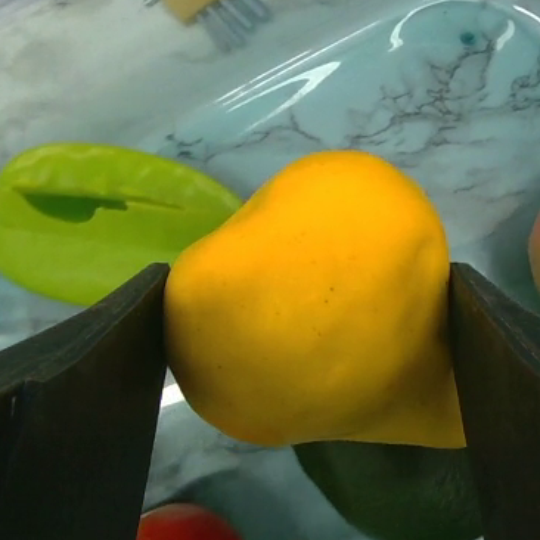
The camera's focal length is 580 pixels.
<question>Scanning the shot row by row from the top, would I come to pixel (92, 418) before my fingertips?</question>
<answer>no</answer>
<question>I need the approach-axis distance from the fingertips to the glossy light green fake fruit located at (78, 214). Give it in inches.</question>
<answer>1.6 inches</answer>
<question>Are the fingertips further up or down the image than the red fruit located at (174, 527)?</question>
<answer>up</answer>
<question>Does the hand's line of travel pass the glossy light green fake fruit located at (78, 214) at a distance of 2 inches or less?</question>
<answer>no</answer>
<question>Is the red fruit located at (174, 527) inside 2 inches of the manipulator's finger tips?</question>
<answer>no</answer>
